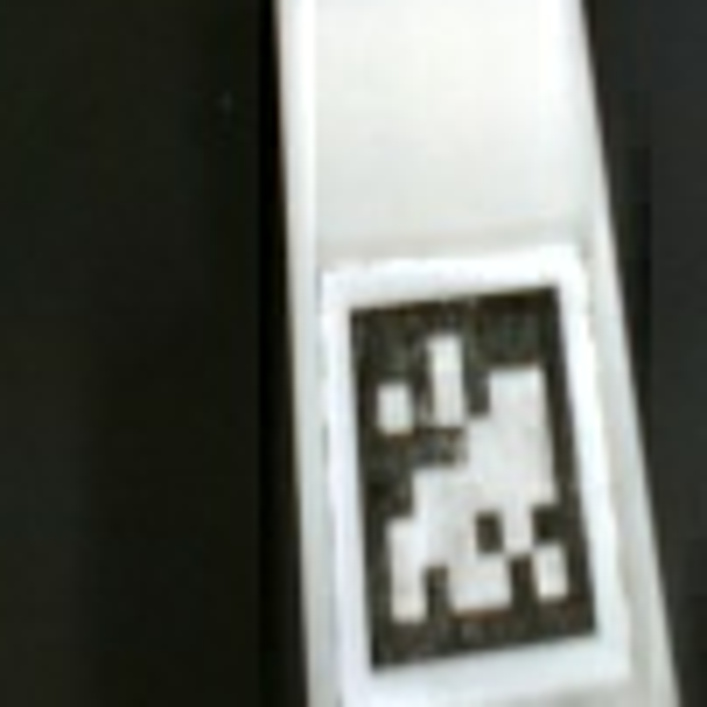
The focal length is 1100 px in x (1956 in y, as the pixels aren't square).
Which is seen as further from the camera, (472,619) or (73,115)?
(73,115)

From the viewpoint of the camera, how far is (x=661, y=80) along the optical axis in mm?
146

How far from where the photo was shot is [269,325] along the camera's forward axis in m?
0.135

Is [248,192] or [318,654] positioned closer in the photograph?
[318,654]

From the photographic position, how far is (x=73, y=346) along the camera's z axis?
0.438ft

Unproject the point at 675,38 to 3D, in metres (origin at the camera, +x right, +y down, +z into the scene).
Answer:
(0.044, -0.024, 0.148)

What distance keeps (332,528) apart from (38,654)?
1.85 inches

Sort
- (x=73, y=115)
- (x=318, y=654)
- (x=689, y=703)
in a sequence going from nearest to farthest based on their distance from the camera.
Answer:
(x=318, y=654) → (x=689, y=703) → (x=73, y=115)

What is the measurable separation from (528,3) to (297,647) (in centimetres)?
4.7

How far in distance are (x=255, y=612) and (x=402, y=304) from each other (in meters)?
0.036

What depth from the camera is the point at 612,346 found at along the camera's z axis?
0.096 meters

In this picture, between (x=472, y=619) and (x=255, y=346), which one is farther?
(x=255, y=346)

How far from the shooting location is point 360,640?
0.087 m

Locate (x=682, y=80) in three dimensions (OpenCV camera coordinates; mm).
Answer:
(44, -21, 146)

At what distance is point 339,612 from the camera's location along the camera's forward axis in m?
0.088

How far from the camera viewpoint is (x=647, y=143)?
0.144 metres

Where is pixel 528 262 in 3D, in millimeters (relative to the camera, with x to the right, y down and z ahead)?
(16, -5, 99)

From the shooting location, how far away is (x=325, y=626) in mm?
88

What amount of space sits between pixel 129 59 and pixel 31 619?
4.4cm

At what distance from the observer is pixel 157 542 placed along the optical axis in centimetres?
12.6

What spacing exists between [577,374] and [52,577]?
0.204ft

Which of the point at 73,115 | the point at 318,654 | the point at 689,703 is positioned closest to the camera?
the point at 318,654

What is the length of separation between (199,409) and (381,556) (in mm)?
47
